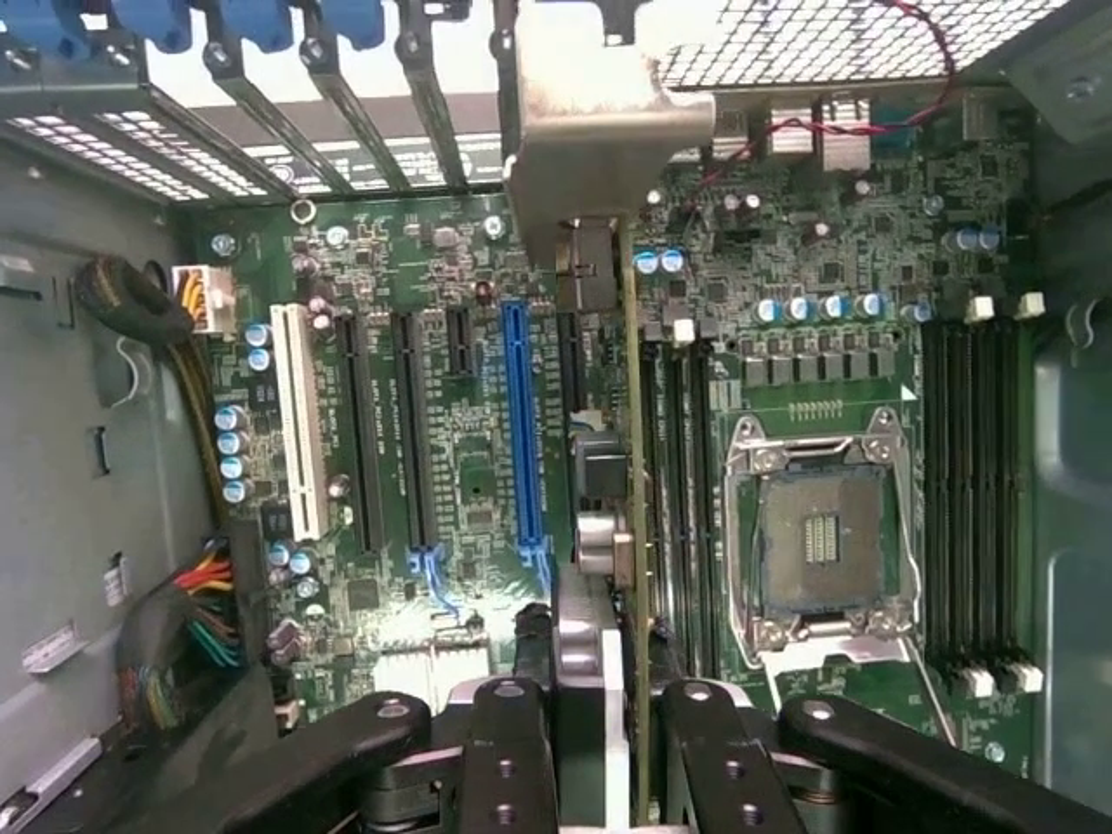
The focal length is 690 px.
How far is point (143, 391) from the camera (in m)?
0.212
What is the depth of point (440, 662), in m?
0.265
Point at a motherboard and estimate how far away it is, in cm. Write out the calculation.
Pixel: (419, 395)
Edges: (234, 516), (1026, 446)
Apparent size = sqrt((1026 - 234)^2 + (516 - 446)^2) = 795 px
True size: about 31.4 cm
Distance = focal length * true size / apparent size = 690 * 31.4 / 795 = 27.3 cm
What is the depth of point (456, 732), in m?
0.101
